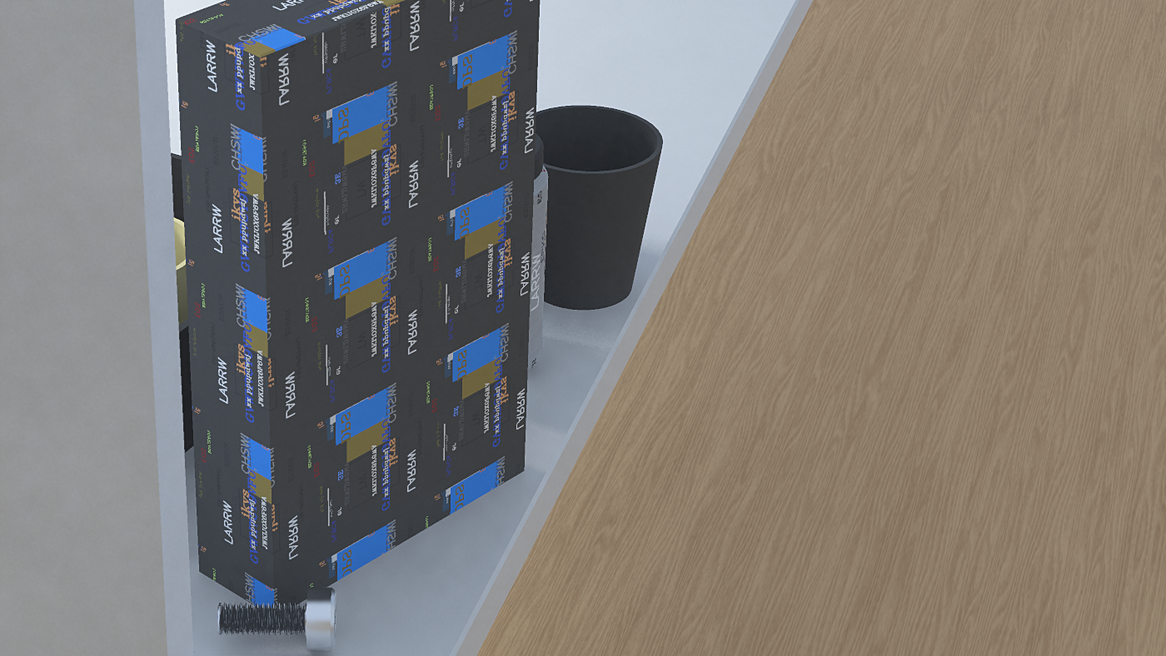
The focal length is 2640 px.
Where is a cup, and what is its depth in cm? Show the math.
Location: (595, 201)
Opposite edges: (597, 105), (607, 307)
Apparent size = sqrt((607 - 597)^2 + (307 - 105)^2) = 202 px
Real size: about 12.1 cm
Depth = focal length * real size / apparent size = 2640 * 12.1 / 202 = 158.1 cm
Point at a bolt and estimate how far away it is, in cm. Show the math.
Location: (285, 619)
Opposite edges: (217, 619), (336, 619)
Apparent size = 336 - 217 = 119 px
Real size: about 5.7 cm
Depth = focal length * real size / apparent size = 2640 * 5.7 / 119 = 126.5 cm
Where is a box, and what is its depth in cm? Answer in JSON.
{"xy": [352, 274], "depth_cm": 123.5}
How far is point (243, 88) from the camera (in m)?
1.149
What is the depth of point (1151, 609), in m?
2.337
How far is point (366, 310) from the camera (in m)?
1.253
